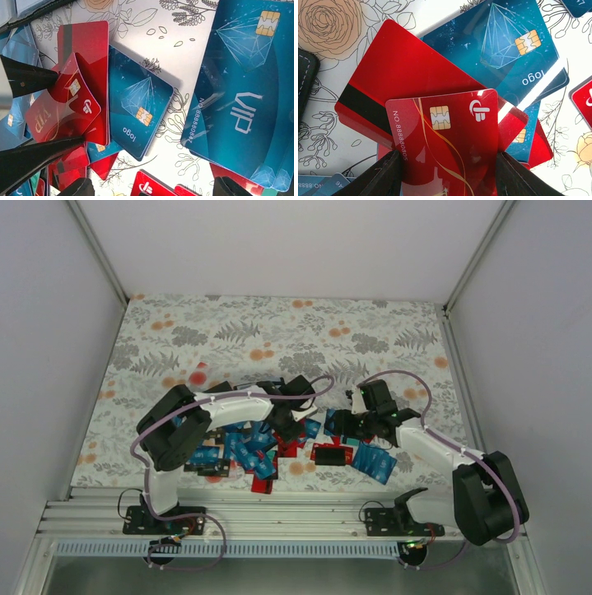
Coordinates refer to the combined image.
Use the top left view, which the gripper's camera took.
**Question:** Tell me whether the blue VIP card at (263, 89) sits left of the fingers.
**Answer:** no

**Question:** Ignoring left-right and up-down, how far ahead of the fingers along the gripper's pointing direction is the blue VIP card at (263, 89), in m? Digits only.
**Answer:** 0.039

